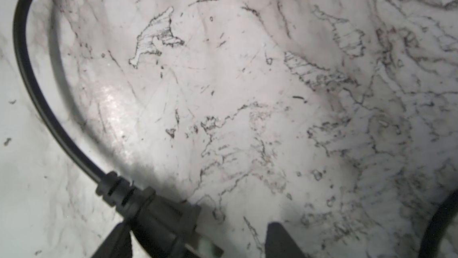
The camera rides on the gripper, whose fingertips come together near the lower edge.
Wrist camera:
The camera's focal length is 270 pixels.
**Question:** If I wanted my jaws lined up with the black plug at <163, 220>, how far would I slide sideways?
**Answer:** left: 14 mm

